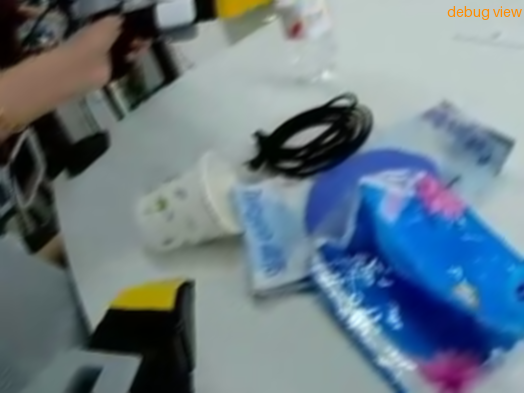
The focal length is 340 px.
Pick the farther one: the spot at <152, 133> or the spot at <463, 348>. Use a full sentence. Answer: Between the spot at <463, 348> and the spot at <152, 133>, the one that lies farther from the camera is the spot at <152, 133>.
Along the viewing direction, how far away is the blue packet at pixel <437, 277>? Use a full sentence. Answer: The blue packet at pixel <437, 277> appears at a camera distance of 156 millimetres.
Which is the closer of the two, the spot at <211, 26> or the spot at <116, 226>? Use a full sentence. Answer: Comparing the spot at <211, 26> with the spot at <116, 226>, the nearer to the camera is the spot at <116, 226>.
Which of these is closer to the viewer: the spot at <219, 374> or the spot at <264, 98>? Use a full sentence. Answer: Of the spot at <264, 98> and the spot at <219, 374>, the one nearer the lens is the spot at <219, 374>.
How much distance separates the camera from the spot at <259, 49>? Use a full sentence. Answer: By my estimate, the spot at <259, 49> is 599 millimetres from the camera.
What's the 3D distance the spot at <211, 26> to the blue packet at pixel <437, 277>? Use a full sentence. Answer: A straight line from the spot at <211, 26> to the blue packet at pixel <437, 277> would be 2093 millimetres long.
